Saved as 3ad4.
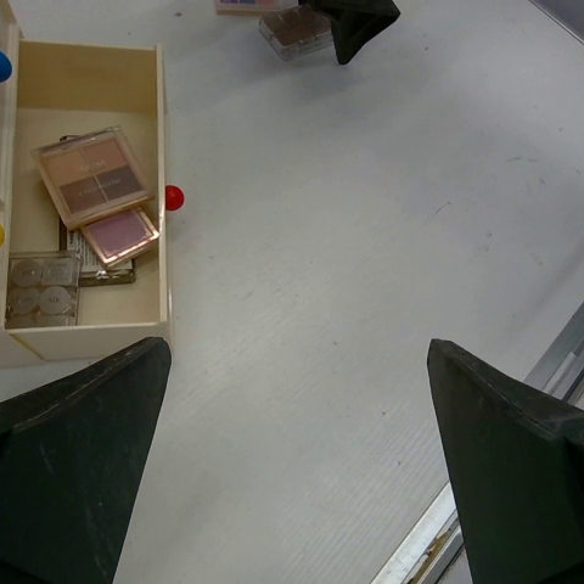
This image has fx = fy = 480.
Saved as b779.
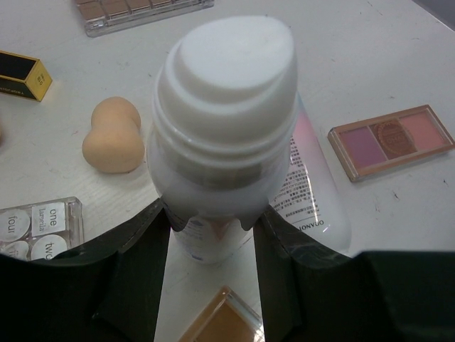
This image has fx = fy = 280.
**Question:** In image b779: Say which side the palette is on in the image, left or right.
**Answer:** right

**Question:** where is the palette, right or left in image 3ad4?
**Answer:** left

